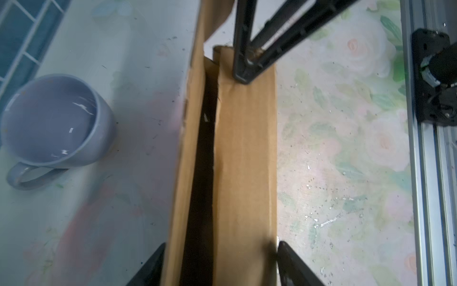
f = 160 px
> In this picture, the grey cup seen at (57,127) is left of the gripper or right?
left
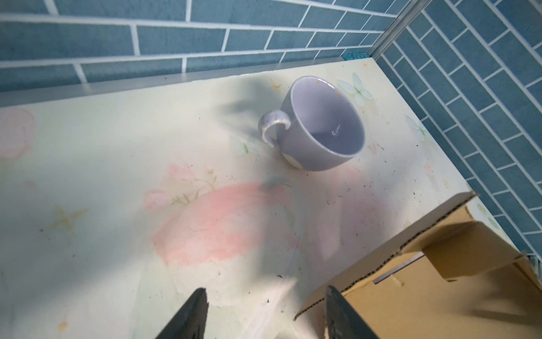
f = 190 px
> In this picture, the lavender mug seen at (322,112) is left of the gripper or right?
right
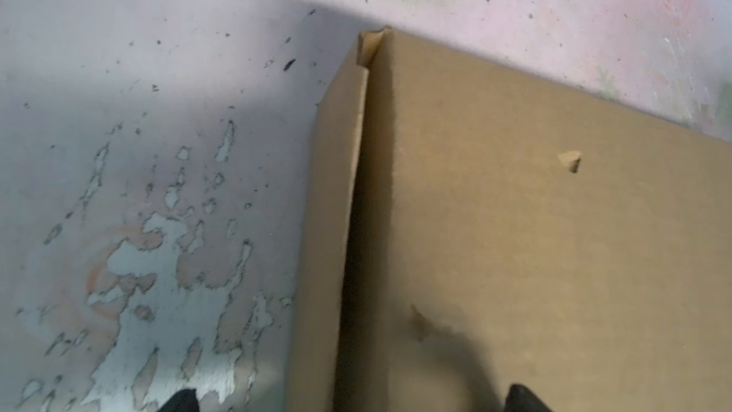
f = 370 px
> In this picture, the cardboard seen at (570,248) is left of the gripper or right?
right
